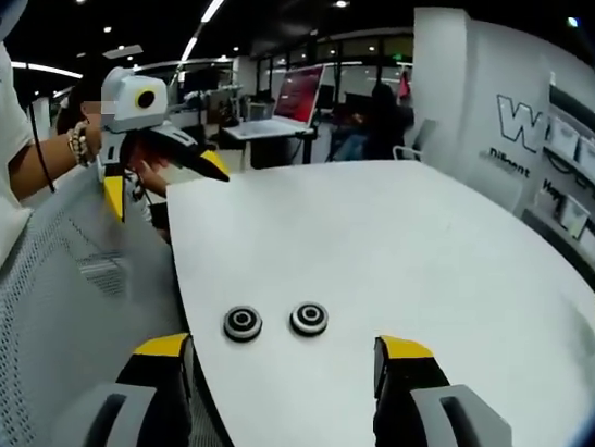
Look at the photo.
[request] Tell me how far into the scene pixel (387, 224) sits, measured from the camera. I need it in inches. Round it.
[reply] 19in.
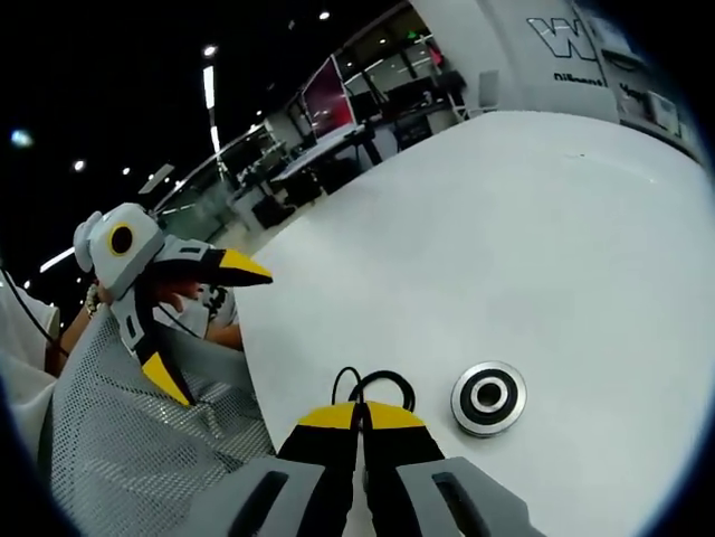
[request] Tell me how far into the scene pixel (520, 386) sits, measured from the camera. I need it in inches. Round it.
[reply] 4in.
